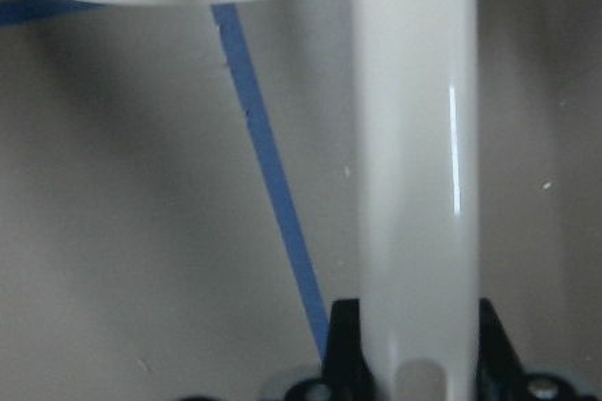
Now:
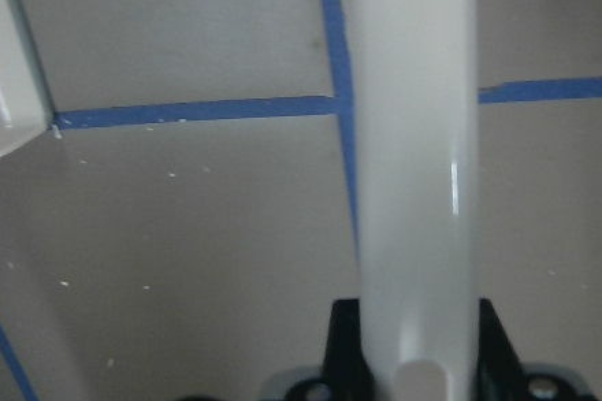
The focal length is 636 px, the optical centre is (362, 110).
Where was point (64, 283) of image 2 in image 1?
hidden
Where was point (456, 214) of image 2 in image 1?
moved
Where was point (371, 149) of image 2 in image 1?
moved
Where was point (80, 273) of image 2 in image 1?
hidden
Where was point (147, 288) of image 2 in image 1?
[545, 186]
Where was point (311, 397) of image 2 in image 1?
on the gripper
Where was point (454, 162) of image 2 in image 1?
moved
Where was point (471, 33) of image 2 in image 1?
moved
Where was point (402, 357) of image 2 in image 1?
moved
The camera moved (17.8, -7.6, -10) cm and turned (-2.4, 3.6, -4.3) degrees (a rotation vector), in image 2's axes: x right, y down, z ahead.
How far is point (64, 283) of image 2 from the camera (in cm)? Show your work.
Match in image 1: hidden, so can't triangulate
Depth by eye ≈ 36.7 cm
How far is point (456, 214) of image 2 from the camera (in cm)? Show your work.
Match in image 1: it moved, so can't triangulate
Depth by eye ≈ 12.1 cm
